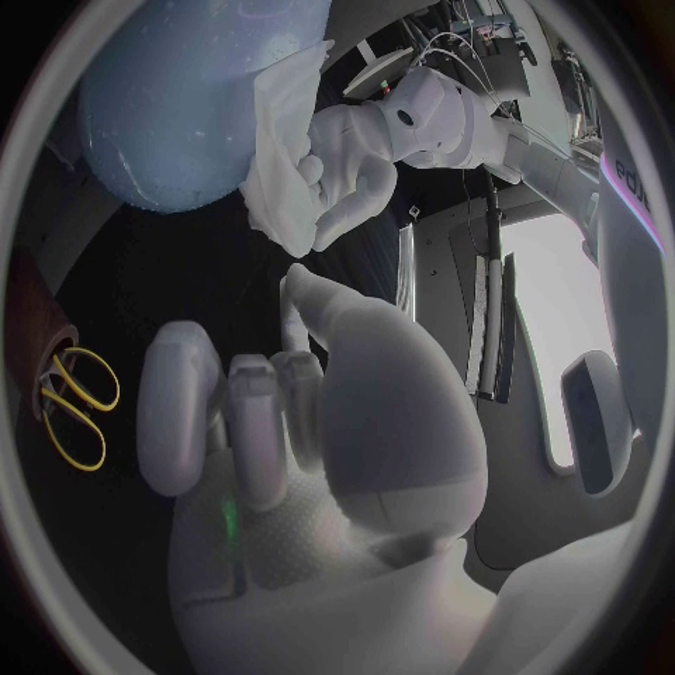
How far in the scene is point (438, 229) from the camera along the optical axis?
2.181 metres

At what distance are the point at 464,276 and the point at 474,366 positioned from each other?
5.515 feet

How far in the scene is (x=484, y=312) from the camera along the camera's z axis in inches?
18.08

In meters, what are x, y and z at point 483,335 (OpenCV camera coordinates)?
(0.444, -0.004, 0.453)

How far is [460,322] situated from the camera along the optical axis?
1519mm

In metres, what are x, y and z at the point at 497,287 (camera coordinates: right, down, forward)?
(0.504, -0.122, 0.441)

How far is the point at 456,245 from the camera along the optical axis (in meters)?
1.900

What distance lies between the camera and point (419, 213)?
2444 millimetres

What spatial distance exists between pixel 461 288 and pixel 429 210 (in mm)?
1382

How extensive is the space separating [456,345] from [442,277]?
706 millimetres

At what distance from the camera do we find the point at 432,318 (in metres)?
1.715

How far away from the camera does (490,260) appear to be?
46.2 cm

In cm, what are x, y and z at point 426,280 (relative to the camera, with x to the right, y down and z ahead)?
(106.7, -51.3, 194.6)

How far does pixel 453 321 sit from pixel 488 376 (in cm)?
135.7

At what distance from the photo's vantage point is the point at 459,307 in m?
1.587

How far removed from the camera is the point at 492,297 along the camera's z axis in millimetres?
447
